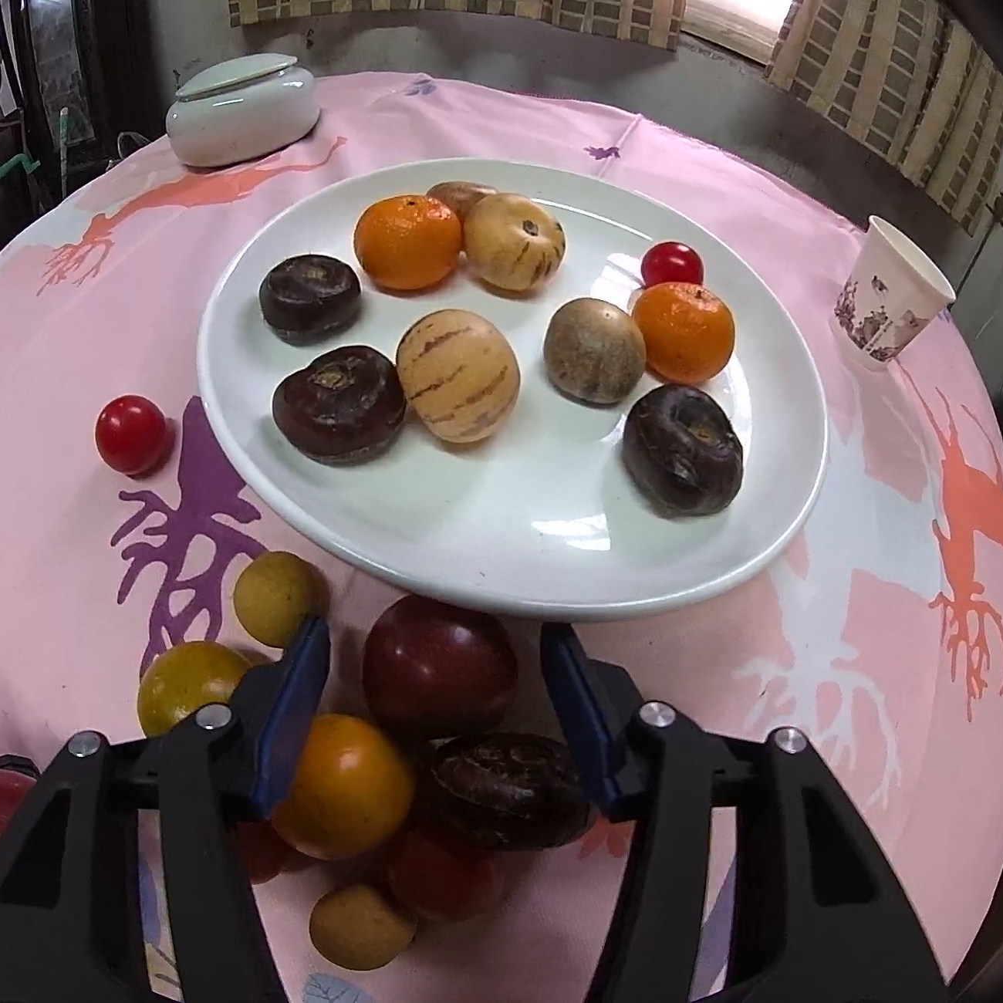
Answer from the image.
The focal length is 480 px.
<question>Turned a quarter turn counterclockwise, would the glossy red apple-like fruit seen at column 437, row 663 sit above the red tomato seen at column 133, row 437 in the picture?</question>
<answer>Yes.</answer>
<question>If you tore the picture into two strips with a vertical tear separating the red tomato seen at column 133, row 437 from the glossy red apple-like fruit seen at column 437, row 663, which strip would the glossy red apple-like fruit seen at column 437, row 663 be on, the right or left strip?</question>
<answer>Right.</answer>
